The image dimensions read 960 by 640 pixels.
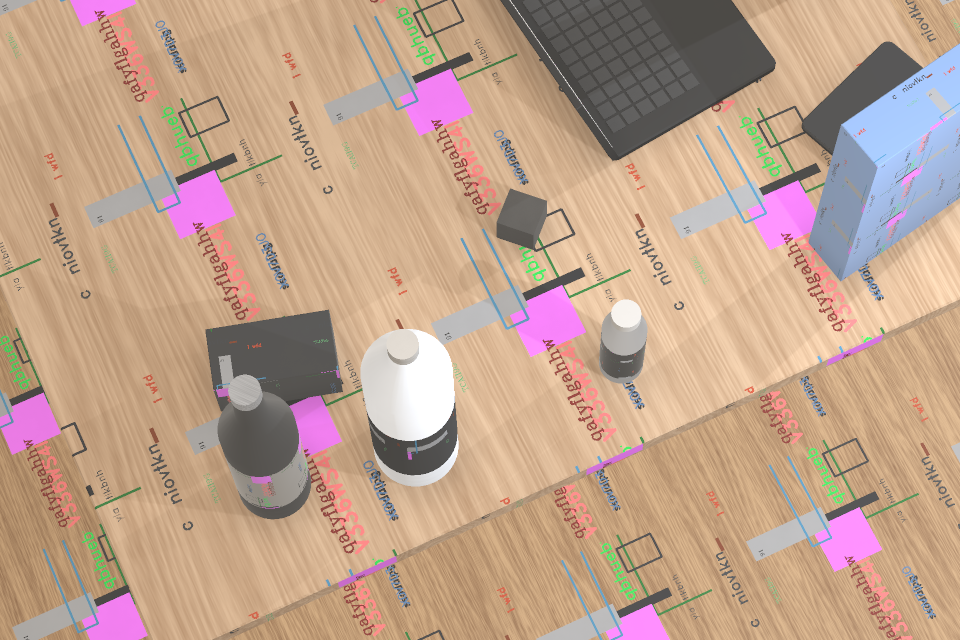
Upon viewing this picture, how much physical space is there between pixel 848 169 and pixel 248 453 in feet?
2.114

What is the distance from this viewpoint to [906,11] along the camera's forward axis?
11.575 ft

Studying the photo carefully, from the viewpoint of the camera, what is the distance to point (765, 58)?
2.759 m

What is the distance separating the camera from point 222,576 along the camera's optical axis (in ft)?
8.461

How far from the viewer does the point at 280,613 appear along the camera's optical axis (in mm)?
2585

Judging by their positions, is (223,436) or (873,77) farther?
(873,77)

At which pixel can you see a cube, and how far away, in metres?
[521,219], 2.666 metres

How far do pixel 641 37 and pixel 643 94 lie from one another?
69mm

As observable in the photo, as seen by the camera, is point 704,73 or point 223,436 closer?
point 223,436

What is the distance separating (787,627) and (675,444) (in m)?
0.280

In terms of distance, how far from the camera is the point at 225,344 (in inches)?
102.04

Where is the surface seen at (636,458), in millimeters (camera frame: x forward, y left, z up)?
(3308, -205, -181)

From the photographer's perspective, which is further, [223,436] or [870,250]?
[870,250]

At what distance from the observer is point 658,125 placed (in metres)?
2.734

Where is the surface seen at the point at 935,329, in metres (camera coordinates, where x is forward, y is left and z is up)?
(3.363, -0.606, -0.013)

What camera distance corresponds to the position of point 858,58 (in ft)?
9.091

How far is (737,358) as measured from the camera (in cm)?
265.2

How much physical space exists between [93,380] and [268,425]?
33.5 centimetres
